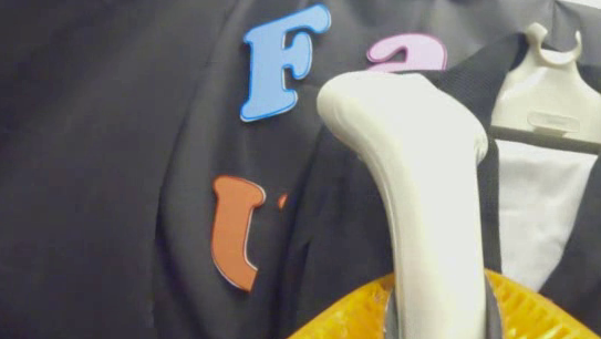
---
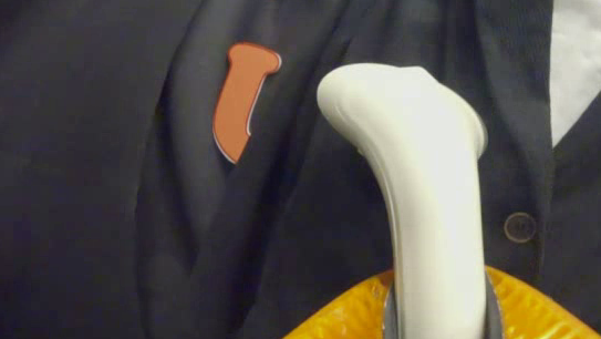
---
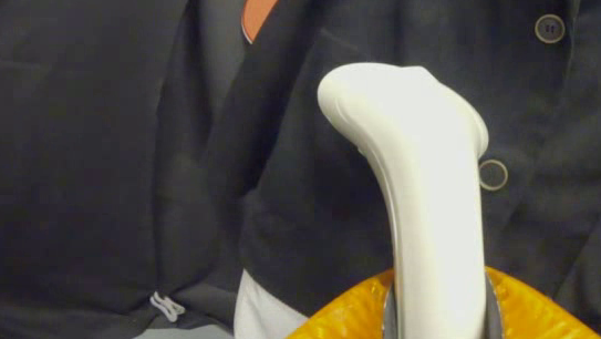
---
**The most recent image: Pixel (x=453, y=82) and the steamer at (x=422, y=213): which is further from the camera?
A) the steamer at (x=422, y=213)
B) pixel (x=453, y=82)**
B)

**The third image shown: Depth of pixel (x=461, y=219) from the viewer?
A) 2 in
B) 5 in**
B)

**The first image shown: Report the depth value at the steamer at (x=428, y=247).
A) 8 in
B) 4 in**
B)

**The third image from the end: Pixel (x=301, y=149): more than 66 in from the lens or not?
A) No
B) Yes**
A)

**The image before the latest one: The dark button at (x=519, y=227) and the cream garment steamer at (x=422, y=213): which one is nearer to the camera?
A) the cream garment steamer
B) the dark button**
A)

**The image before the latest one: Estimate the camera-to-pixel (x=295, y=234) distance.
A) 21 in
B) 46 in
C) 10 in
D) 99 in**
C)

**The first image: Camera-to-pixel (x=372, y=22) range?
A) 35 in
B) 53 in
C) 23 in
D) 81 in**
A)

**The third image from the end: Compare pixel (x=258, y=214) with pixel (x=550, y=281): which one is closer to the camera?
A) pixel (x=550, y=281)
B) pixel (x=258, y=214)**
A)

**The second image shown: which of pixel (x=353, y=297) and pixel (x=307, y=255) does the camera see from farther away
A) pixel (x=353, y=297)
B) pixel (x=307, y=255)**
B)

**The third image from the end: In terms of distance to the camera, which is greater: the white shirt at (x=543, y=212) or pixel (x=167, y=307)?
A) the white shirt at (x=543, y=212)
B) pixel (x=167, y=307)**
B)

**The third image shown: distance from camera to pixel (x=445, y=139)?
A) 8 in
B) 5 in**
B)

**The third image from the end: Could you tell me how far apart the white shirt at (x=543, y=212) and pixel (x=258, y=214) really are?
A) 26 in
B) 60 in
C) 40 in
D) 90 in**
A)

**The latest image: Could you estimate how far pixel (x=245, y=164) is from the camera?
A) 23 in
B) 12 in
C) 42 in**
B)

